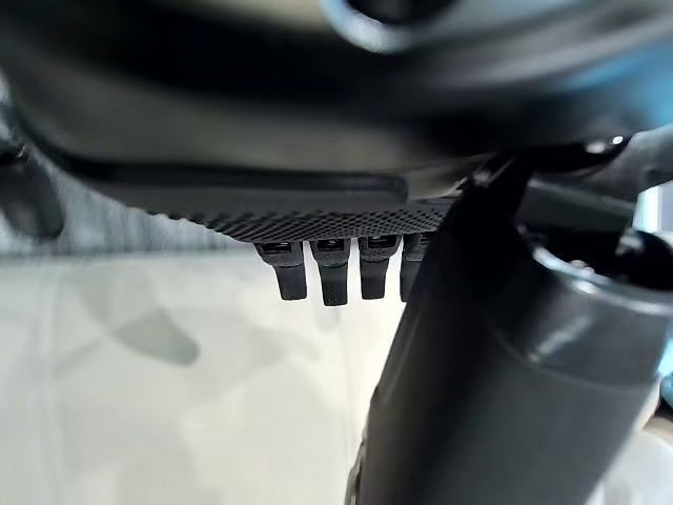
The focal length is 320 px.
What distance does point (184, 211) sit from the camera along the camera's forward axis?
7.1 centimetres

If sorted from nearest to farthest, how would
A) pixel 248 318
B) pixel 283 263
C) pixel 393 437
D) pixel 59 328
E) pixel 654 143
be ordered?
pixel 654 143 < pixel 393 437 < pixel 283 263 < pixel 59 328 < pixel 248 318

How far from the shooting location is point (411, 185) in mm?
62

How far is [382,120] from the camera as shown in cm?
5.1

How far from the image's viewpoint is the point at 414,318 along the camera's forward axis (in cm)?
7.4

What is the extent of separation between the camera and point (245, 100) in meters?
0.048

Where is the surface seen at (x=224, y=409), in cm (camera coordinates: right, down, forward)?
(-11.2, 12.7, 28.1)

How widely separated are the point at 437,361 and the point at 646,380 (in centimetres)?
3.3

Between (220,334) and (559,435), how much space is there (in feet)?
0.869

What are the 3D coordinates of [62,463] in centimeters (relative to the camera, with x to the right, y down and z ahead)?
(-20.3, 14.0, 22.0)

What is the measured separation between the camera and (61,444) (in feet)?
0.718

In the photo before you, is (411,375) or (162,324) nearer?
(411,375)

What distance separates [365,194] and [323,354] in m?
0.287

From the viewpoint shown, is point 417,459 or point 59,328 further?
point 59,328

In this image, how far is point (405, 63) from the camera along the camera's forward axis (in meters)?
0.045

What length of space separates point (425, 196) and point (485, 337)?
0.100ft

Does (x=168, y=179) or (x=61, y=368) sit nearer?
(x=168, y=179)

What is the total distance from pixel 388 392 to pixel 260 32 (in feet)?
0.254

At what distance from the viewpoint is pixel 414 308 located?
75 mm

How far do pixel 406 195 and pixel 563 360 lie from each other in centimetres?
4.0

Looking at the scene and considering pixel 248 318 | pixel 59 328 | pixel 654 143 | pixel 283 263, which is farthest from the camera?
pixel 248 318

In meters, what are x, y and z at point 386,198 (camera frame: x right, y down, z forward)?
(0.007, -0.014, 0.065)

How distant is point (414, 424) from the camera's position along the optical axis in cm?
7.0
